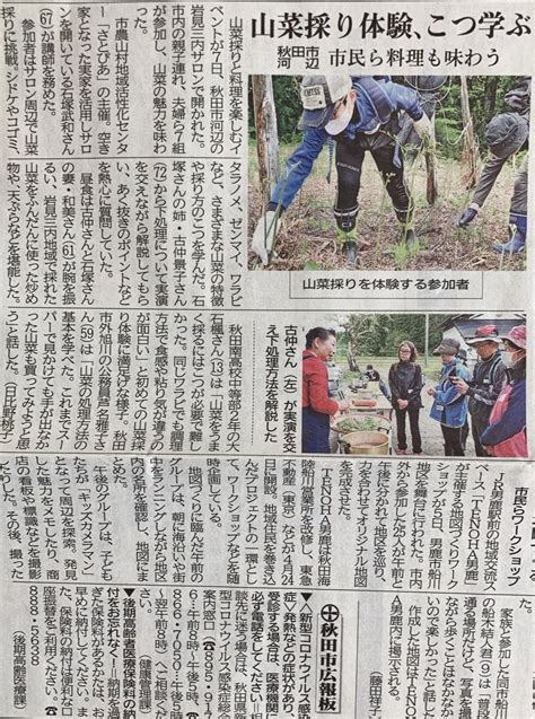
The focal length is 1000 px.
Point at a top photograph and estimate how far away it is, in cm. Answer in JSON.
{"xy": [388, 172], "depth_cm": 27.4}
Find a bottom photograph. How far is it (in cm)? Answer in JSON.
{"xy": [414, 385], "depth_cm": 27.6}
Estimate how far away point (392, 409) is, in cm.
27.6
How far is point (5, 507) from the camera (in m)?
0.280
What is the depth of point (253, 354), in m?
0.276
